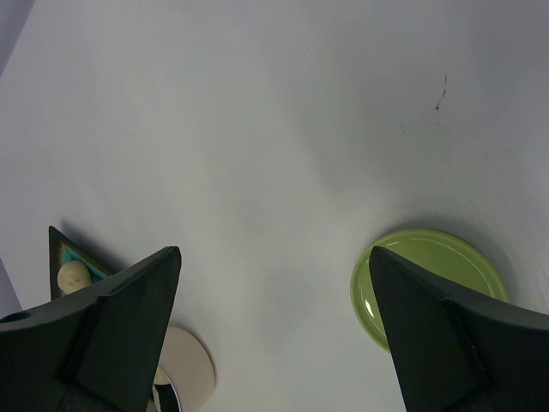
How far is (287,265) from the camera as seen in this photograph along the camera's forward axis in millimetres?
337

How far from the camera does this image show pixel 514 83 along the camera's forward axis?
0.213 m

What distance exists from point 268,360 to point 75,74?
456 mm

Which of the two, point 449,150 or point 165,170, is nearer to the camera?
point 449,150

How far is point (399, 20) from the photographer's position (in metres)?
0.239

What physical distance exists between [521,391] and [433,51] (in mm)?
233

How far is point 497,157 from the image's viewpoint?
0.740 feet

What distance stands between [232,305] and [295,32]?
0.954 feet

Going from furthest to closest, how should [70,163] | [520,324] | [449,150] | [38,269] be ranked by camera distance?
1. [38,269]
2. [70,163]
3. [449,150]
4. [520,324]

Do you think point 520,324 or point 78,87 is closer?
point 520,324

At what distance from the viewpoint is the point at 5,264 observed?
2.471ft

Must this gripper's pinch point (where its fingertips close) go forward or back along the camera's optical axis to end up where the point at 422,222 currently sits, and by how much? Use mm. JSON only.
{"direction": "forward", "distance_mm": 111}

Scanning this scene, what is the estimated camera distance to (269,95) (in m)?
0.308

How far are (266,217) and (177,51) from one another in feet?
0.659

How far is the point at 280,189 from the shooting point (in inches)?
12.70

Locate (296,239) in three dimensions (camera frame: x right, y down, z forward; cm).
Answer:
(1.8, 2.9, 32.5)

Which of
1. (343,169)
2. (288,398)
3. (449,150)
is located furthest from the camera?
(288,398)

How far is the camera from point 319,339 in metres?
0.336

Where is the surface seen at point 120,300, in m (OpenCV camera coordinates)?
(-0.044, 0.025, 0.093)

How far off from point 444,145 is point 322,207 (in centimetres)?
11.1

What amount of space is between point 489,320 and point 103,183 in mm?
510

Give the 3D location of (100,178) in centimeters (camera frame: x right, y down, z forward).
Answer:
(-25.4, -4.5, 47.9)

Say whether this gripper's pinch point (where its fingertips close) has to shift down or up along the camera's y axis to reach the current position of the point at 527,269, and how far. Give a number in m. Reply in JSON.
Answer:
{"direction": "down", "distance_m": 0.022}

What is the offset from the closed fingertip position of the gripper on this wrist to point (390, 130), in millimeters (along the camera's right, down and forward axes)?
(89, -81, 109)

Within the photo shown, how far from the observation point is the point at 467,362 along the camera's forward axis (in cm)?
7.3

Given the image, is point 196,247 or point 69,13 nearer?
point 196,247

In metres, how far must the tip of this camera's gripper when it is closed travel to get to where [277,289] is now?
0.212
